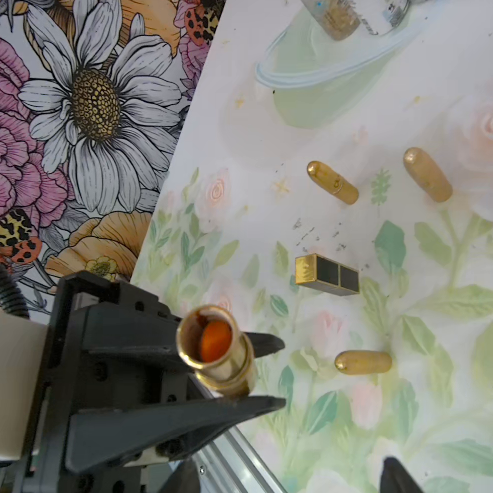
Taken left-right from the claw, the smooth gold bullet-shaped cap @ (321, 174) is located 29 millimetres right.
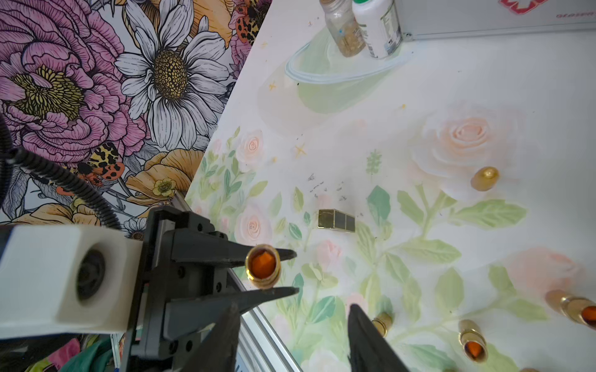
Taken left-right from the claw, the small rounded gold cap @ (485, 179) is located 196 millimetres right.
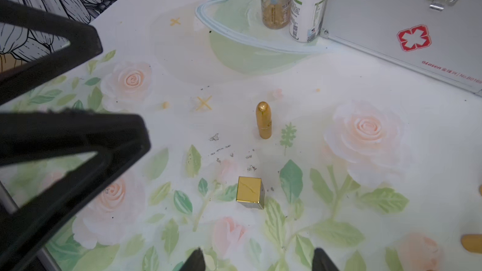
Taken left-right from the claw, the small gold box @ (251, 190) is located 7 millimetres left.
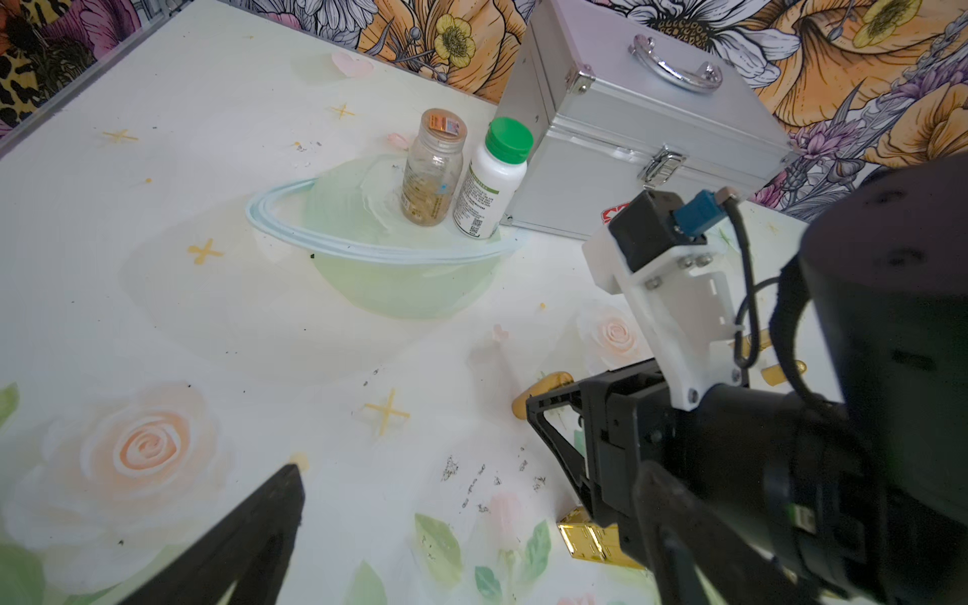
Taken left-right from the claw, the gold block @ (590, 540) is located 77 millimetres right.
